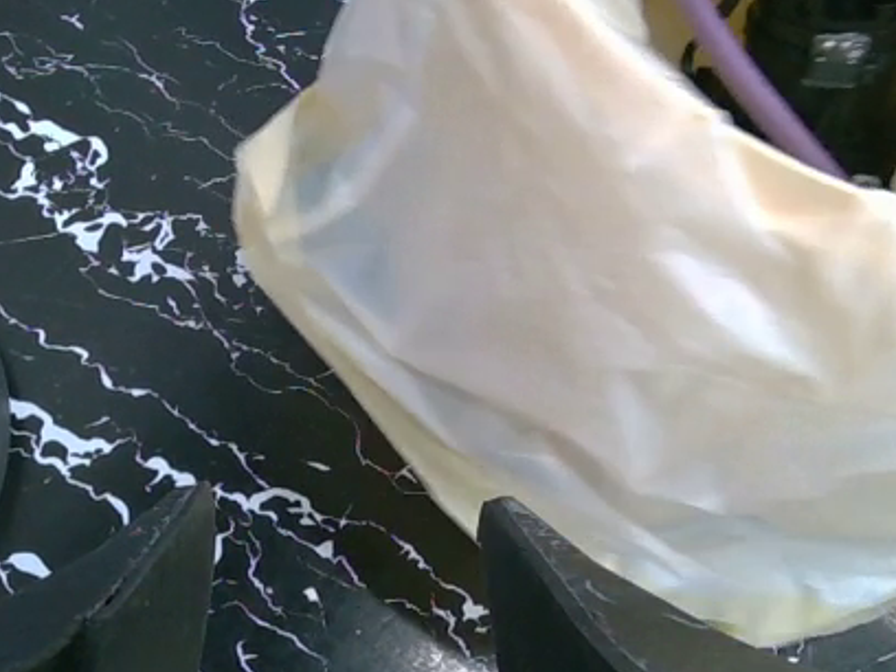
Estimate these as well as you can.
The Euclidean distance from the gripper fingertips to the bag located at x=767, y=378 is 11 centimeters.
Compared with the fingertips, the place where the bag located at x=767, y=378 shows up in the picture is higher.
